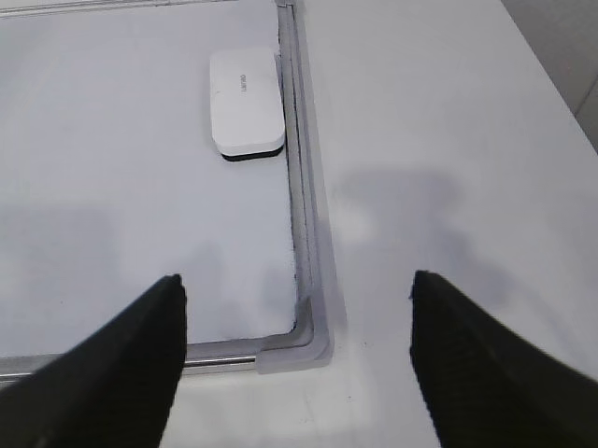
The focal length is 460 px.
1. how far away is the surface at x=404, y=333 from the camera in this shot
I need it in m. Roughly is fine.
0.32
2. In this picture, how far from the camera is the surface at x=242, y=394 in m? Roughly is fine.
0.30
3. the camera and the surface at x=332, y=63 more than 0.8m apart? Answer yes or no.
No.
4. How far is the eraser near x=246, y=99 from me, looking through this camera in m? Roughly is fine.
0.40
5. Which has the lower depth value, the surface at x=177, y=421 or the surface at x=108, y=402?
surface at x=108, y=402
6. Let me check the distance from the surface at x=108, y=402 to the eraser near x=246, y=99. I need it in m. Roughly is fine.
0.35
7. Distance of the surface at x=5, y=299 from the lens in m? Roughly is fine.
0.33
8. What is the depth value of the surface at x=336, y=329 in m? Roughly is fine.
0.32
